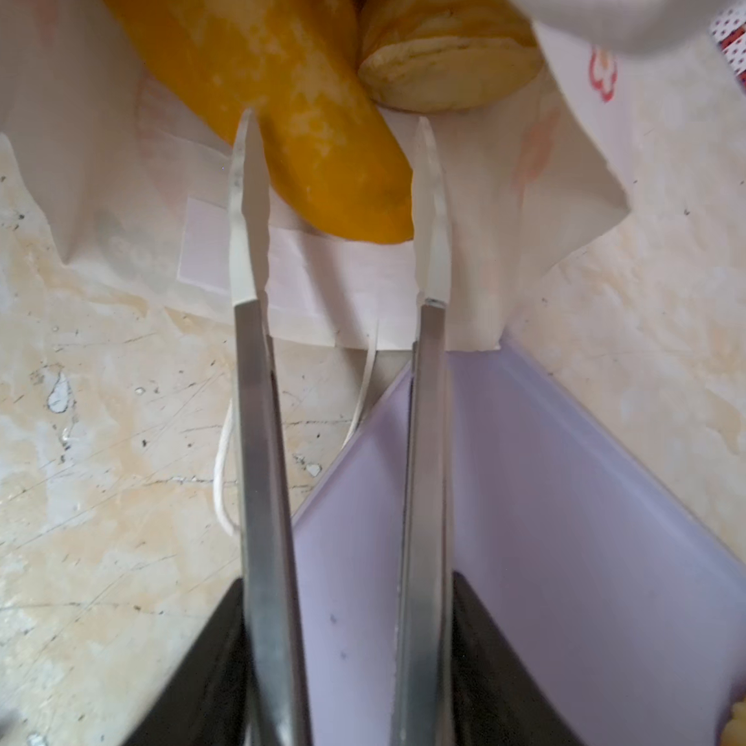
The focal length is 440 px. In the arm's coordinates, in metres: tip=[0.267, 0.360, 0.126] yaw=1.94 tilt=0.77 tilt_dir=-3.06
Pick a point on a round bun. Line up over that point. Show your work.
Round bun: at (445, 63)
Spot straight below the gripper: (272, 541)
Offset right in the image ≈ 0.053 m
Offset up in the image ≈ 0.180 m
Image right, in the arm's axes = (cos(yaw), sin(yaw)) = (cos(1.94), sin(1.94)) = (-0.361, 0.933)
Image up, in the arm's axes = (-sin(yaw), cos(yaw)) = (-0.933, -0.361)
Move = offset right × image right + offset up × image up = 0.053 × (-0.361, 0.933) + 0.180 × (-0.933, -0.361) = (-0.187, -0.016) m
Target = tip + move = (0.267, 0.360) + (-0.187, -0.016) = (0.080, 0.344) m
Length of the move = √((-0.187)² + (-0.016)²) = 0.188 m
Already lined up (within 0.02 m)? 0.188 ≥ 0.02, so no
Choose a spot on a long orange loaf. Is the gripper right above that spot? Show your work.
Long orange loaf: at (269, 77)
Spot straight below the gripper: (272, 541)
Offset right in the image ≈ -0.016 m
Offset up in the image ≈ 0.167 m
Image right, in the arm's axes = (cos(yaw), sin(yaw)) = (cos(1.94), sin(1.94)) = (-0.361, 0.933)
Image up, in the arm's axes = (-sin(yaw), cos(yaw)) = (-0.933, -0.361)
Move = offset right × image right + offset up × image up = -0.016 × (-0.361, 0.933) + 0.167 × (-0.933, -0.361) = (-0.150, -0.075) m
Target = tip + move = (0.267, 0.360) + (-0.150, -0.075) = (0.117, 0.285) m
Length of the move = √((-0.150)² + (-0.075)²) = 0.168 m
Lined up (within 0.02 m)? 0.168 ≥ 0.02, so no
